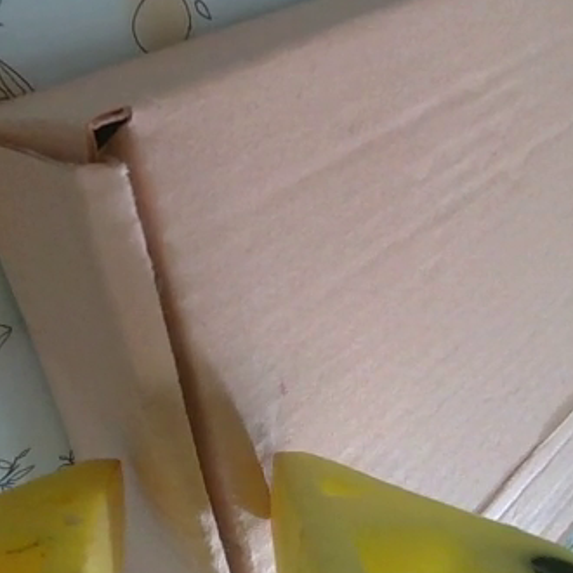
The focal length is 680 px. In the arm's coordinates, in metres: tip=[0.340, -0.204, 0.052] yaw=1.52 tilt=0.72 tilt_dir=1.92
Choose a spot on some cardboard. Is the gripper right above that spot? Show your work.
Cardboard: at (348, 228)
Spot straight below the gripper: (199, 490)
Error right in the image ≈ 0.019 m
Error up in the image ≈ 0.035 m
Image right, in the arm's axes = (cos(yaw), sin(yaw)) = (cos(1.52), sin(1.52)) = (0.051, 0.999)
Image up, in the arm's axes = (-sin(yaw), cos(yaw)) = (-0.999, 0.051)
Move = error right × image right + error up × image up = 0.019 × (0.051, 0.999) + 0.035 × (-0.999, 0.051) = (-0.034, 0.021) m
New position = tip + move = (0.340, -0.204) + (-0.034, 0.021) = (0.306, -0.183) m
Length of the move = √((-0.034)² + 0.021²) = 0.040 m
Lined up (within 0.02 m)? 0.040 ≥ 0.02, so no
